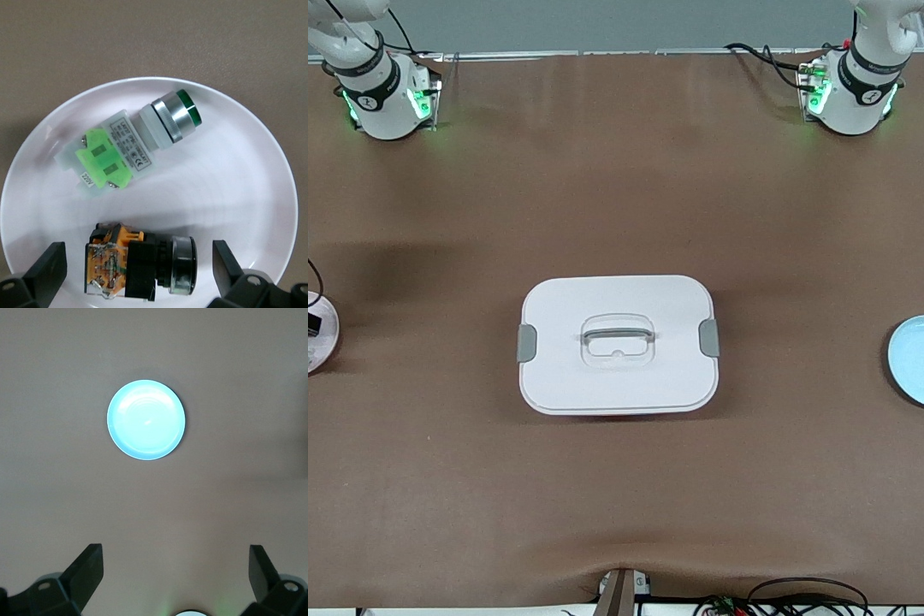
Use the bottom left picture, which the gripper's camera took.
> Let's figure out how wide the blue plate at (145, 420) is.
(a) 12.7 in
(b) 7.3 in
(b) 7.3 in
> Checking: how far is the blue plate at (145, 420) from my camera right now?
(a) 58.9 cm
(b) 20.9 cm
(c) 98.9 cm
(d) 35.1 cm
(a) 58.9 cm
